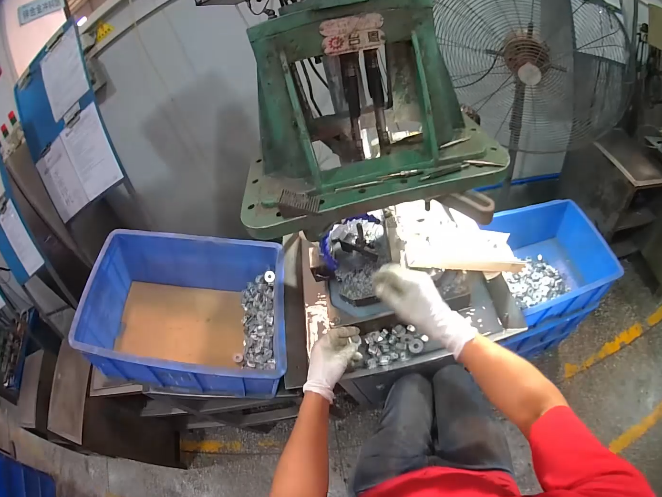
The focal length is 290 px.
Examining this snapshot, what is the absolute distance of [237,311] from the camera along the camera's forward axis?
81.9 cm

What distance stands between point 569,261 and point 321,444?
1.043 metres

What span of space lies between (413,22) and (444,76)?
0.091 meters

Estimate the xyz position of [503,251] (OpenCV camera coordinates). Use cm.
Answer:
(38.8, 0.4, 58.2)

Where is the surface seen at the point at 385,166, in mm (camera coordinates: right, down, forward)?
(68, -107, 365)

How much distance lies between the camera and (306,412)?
42.1 cm

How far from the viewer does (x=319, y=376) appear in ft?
1.503

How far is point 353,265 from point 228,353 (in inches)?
17.19

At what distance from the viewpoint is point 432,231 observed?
61.9 centimetres

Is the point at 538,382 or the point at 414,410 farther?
the point at 414,410

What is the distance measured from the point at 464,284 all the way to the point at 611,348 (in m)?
1.183

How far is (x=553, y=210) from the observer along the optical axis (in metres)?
0.834

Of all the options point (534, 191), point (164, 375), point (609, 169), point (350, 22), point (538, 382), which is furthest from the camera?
point (534, 191)

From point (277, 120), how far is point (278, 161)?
0.215ft

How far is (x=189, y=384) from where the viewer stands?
59.6 cm

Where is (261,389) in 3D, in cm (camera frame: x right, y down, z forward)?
(-17.7, 33.8, 64.2)

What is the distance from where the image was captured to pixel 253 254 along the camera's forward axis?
2.539 feet

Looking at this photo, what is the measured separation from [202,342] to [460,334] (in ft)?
2.193

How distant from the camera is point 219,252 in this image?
75.0 cm

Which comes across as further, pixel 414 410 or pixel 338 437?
pixel 338 437

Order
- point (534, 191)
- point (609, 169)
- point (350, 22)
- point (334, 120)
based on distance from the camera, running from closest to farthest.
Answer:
point (350, 22) → point (334, 120) → point (609, 169) → point (534, 191)

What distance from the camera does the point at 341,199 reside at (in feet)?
1.178

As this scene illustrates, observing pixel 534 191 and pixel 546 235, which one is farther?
pixel 534 191
